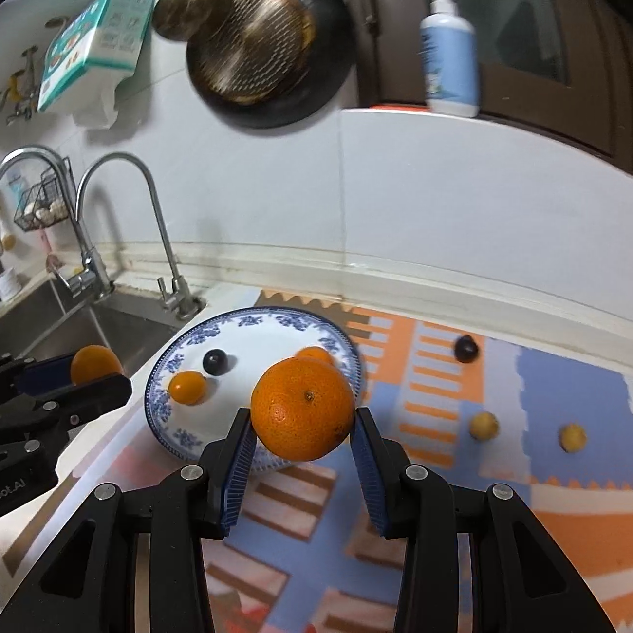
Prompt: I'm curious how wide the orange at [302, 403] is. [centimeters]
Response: 3.8

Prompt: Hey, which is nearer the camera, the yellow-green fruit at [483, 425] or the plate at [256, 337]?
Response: yellow-green fruit

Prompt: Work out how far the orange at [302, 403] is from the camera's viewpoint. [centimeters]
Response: 9.9

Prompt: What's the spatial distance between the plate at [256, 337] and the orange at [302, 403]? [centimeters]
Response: 24.8

